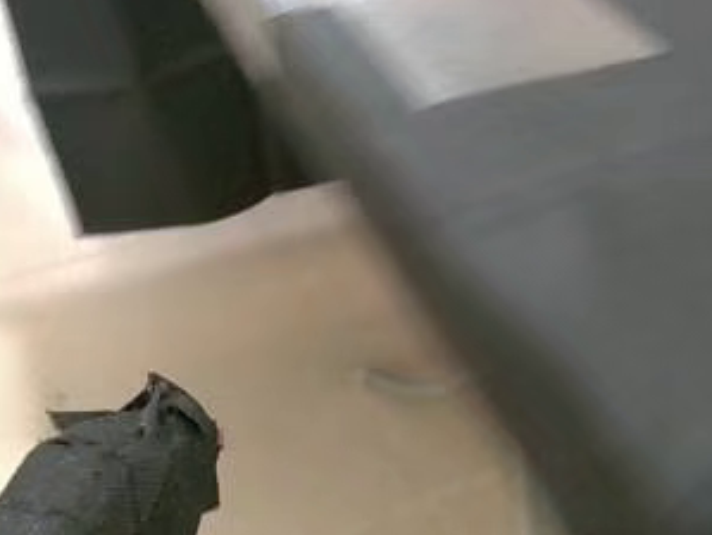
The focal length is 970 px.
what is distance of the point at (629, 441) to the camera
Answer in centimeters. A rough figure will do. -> ~12 cm
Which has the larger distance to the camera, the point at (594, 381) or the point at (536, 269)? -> the point at (536, 269)
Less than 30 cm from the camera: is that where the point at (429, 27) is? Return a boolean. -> true
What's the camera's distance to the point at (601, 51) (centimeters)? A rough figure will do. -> ~22 cm
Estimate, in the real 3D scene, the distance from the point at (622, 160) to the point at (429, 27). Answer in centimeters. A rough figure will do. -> ~8 cm
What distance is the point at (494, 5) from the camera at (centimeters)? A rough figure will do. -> ~25 cm
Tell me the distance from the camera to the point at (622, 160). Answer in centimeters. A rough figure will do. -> ~19 cm
